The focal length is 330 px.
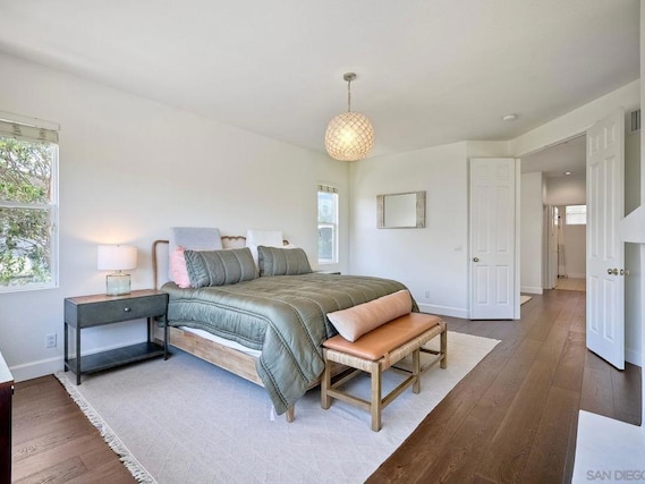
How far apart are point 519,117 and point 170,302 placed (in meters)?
4.46

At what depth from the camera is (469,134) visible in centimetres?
463

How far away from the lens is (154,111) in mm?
3546

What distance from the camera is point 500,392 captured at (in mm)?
2543

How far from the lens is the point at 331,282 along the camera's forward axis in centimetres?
328

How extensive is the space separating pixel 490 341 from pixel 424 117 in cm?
275

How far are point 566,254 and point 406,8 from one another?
9.62 metres

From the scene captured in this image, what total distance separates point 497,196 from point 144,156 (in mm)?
4661

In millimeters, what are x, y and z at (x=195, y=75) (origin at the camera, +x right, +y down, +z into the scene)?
(-1154, -1512, 2966)

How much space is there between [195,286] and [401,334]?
6.41 ft

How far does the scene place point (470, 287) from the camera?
16.0 ft

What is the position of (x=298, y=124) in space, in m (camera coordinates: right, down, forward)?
(-0.31, -1.52, 4.22)

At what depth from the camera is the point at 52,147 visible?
290cm

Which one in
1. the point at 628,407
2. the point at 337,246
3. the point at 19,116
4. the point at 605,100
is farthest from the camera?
the point at 337,246

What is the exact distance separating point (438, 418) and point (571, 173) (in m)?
7.86

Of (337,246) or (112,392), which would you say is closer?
(112,392)

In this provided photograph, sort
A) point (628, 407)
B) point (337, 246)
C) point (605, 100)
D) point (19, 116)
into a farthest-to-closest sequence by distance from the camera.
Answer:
point (337, 246) → point (605, 100) → point (19, 116) → point (628, 407)

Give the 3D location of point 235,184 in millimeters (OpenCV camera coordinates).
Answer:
(-1173, -775, 4384)

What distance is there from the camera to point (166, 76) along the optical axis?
2984 mm

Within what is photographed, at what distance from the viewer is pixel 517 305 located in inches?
188

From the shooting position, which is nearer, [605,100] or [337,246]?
[605,100]

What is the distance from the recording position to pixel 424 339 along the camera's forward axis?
2.56 metres

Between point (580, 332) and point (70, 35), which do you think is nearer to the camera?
point (70, 35)
